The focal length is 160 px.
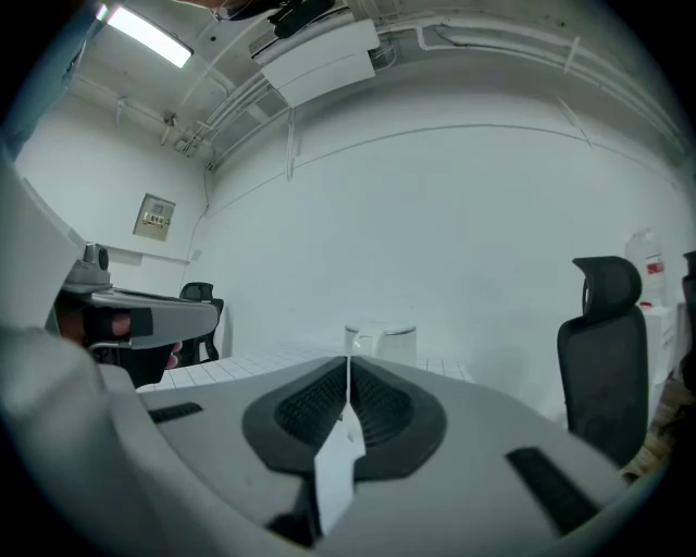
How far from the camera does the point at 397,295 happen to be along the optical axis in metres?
0.744

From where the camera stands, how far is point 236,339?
3.910 ft

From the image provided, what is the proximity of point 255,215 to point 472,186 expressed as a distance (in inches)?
60.82

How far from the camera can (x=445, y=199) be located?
69.6 centimetres

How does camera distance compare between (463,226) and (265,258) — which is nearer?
(463,226)

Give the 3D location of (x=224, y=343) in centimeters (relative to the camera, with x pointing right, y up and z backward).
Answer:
(-118.0, -62.9, -127.4)

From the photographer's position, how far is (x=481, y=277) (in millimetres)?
607

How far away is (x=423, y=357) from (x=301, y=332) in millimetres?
676

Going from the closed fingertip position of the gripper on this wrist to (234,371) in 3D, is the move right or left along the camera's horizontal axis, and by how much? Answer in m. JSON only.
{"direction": "left", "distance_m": 0.420}

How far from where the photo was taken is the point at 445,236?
68.5 cm

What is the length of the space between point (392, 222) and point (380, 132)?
0.695 meters

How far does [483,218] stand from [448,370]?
0.685 meters

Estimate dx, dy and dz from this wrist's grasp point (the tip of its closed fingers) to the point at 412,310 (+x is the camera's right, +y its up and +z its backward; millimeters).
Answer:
(297, -100, -604)

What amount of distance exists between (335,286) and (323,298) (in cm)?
9.9

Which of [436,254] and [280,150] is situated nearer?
[436,254]

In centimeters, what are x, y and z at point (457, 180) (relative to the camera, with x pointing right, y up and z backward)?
(55.2, 49.5, -67.6)

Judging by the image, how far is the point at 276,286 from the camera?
1.045 metres

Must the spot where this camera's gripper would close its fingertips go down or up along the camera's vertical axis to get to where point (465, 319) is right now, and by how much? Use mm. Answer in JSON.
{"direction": "down", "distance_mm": 131}

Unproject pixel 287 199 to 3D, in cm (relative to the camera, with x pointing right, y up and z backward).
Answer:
(-45.3, 57.2, -110.5)

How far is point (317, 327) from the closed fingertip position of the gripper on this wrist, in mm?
839

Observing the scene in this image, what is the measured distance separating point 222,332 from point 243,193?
1.395 meters

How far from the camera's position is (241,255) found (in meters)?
1.254

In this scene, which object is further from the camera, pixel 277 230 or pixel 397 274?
pixel 277 230

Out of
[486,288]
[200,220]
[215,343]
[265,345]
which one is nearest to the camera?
[486,288]

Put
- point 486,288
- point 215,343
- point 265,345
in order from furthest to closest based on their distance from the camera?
point 215,343 → point 265,345 → point 486,288

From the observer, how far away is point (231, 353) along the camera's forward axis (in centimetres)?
122.0

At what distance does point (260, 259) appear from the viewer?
45.10 inches
